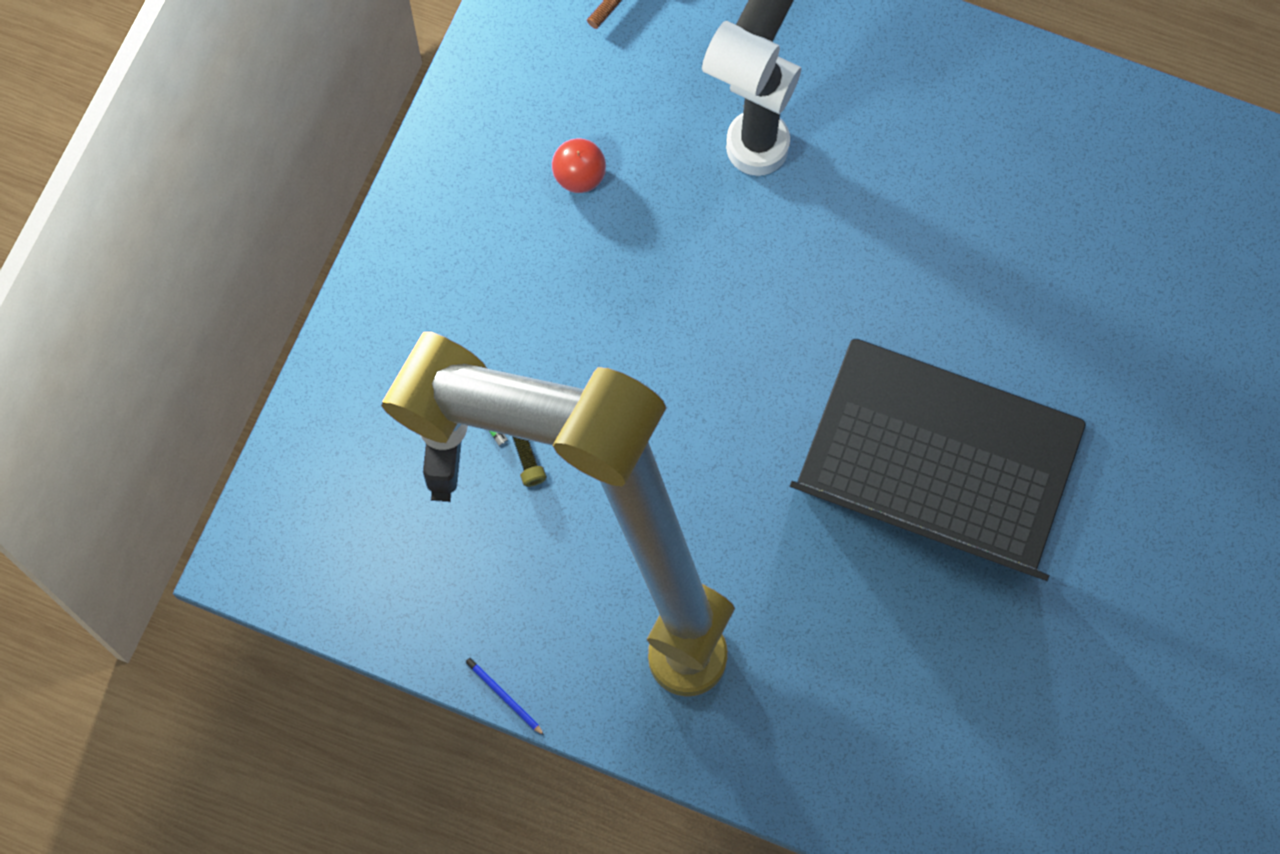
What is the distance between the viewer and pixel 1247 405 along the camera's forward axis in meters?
2.719

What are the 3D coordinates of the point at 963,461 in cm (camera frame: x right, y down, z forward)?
(39.9, 4.3, 268.2)

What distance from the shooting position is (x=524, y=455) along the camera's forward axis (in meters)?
2.673

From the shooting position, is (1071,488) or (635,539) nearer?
(635,539)

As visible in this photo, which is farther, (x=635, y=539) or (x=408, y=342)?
(x=408, y=342)

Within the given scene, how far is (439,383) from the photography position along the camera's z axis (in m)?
2.006

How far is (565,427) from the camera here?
6.200 ft

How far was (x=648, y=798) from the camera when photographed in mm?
3397

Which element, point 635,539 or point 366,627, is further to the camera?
point 366,627

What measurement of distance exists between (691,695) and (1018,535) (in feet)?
1.463

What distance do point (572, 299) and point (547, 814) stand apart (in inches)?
39.04

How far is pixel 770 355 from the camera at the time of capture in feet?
8.984

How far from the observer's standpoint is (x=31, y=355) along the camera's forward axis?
263.8cm

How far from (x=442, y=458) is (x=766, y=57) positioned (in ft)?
1.961

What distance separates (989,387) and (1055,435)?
0.330 ft

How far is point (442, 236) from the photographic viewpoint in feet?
9.148

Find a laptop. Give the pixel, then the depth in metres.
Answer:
(942, 456), 2.684 metres

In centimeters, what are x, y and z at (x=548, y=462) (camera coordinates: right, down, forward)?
(-11.3, 4.4, 269.4)

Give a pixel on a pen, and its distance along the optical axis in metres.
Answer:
(503, 695), 2.594 metres
